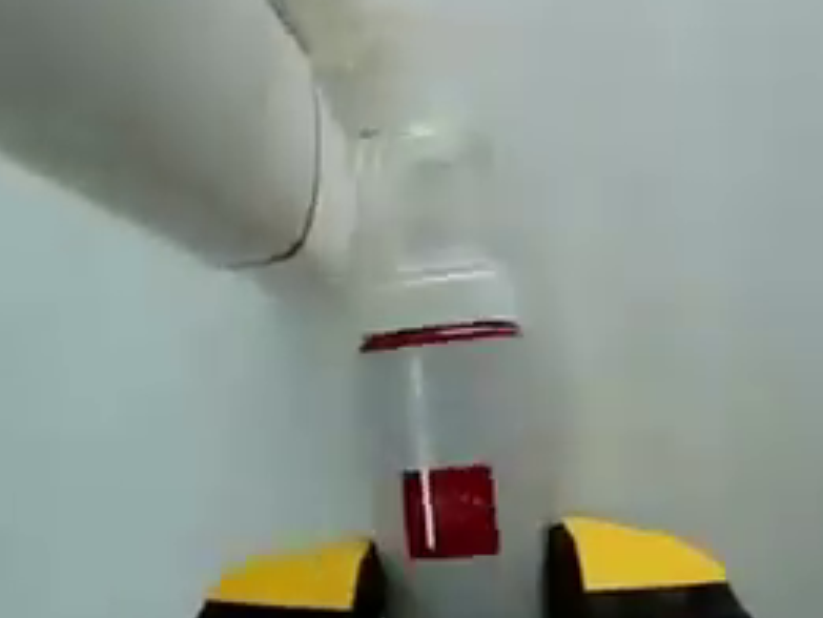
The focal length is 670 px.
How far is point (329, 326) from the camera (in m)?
0.141
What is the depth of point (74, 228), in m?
0.159
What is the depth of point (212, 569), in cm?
12.9
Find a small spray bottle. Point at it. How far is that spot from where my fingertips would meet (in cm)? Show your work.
Where the fingertips would meet: at (421, 484), depth: about 12.4 cm
Small spray bottle: at (461, 477), depth: about 10.1 cm
Forward = object depth - fingertip depth = 10.1 - 12.4 = -2.3 cm
Right of the fingertips: about 0.7 cm
Down from the fingertips: about -1.1 cm
Distance = sqrt(forward^2 + right^2 + down^2) = sqrt((-2.3)^2 + 0.7^2 + (-1.1)^2) = 2.6 cm
